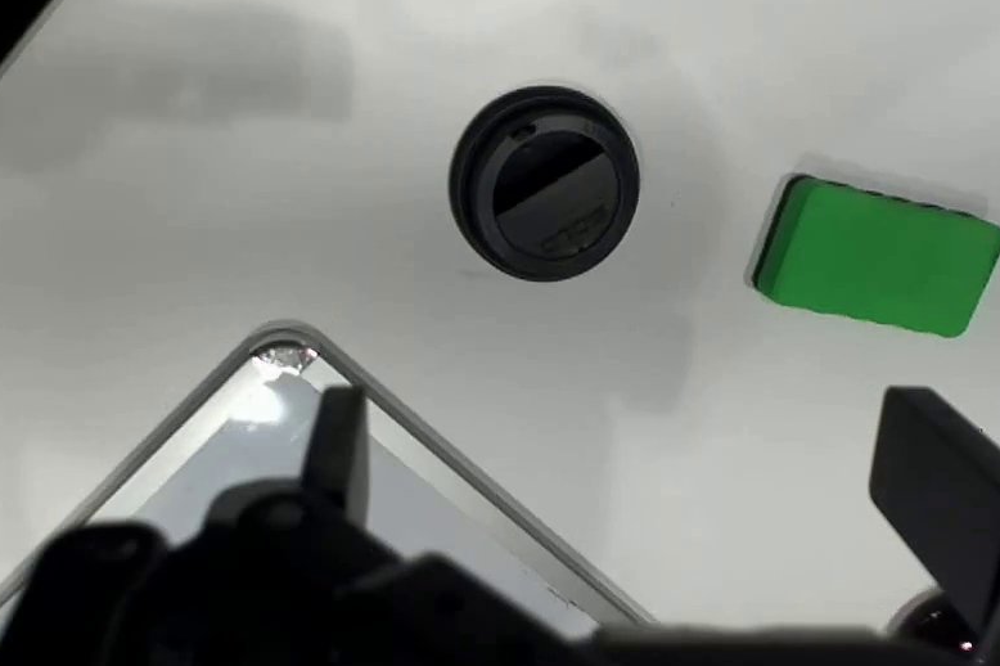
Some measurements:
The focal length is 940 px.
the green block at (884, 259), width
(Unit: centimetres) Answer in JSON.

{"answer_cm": 5}

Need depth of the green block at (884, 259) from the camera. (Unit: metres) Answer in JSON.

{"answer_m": 0.41}

